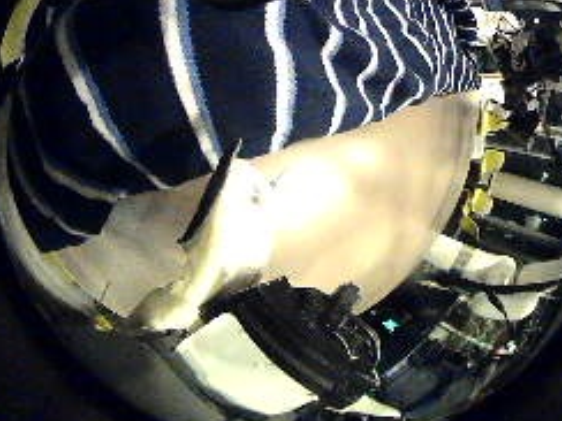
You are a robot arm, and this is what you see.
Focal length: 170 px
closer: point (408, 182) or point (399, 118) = point (399, 118)
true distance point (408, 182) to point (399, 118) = 9 centimetres
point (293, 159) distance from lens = 11 centimetres
